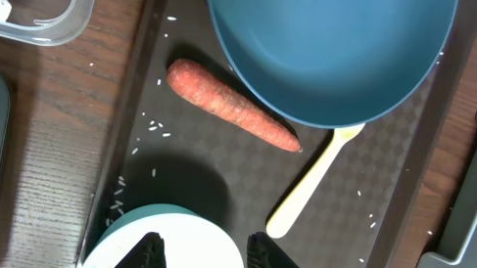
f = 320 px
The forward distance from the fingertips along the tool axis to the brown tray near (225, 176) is 6.2 in.
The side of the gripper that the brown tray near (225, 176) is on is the right.
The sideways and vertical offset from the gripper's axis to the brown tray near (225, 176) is 0.8 in to the right and 3.0 in down.
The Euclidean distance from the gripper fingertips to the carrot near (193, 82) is 5.7 in.
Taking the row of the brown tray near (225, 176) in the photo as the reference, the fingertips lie below it.
